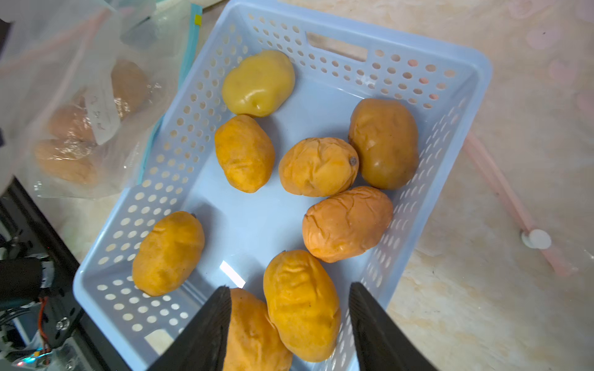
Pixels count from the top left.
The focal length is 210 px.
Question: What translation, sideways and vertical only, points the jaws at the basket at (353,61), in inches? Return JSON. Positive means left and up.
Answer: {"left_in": -2.5, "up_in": 3.7}

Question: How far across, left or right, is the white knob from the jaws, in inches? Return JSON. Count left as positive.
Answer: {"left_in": -8.6}

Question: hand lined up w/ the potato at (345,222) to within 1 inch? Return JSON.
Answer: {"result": false}

